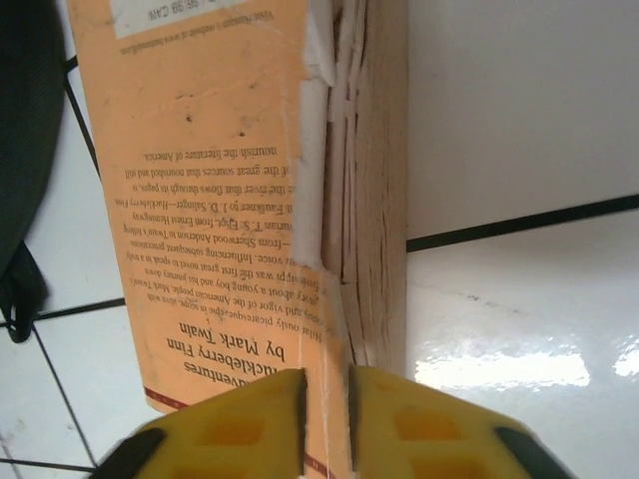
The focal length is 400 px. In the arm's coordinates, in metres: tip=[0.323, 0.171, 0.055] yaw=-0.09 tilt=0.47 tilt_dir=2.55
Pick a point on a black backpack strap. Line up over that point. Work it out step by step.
Black backpack strap: at (23, 288)
Spot straight below the gripper: (347, 363)
Offset right in the image ~ -0.195 m
Offset up in the image ~ -0.014 m, ignoring height (the point only appears above the landing spot because of the viewpoint)
Image right, in the arm's axes = (cos(yaw), sin(yaw)) = (cos(-0.09), sin(-0.09)) = (0.996, -0.090)
Image up, in the arm's axes = (-sin(yaw), cos(yaw)) = (0.090, 0.996)
Move = offset right * image right + offset up * image up = -0.195 * (0.996, -0.090) + (-0.014) * (0.090, 0.996) = (-0.195, 0.004) m
New position = tip + move = (0.323, 0.171) + (-0.195, 0.004) = (0.128, 0.175) m
Distance to move = sqrt((-0.195)**2 + 0.004**2) = 0.195 m
Lined up before the move (within 0.02 m)? 0.195 >= 0.02, so no
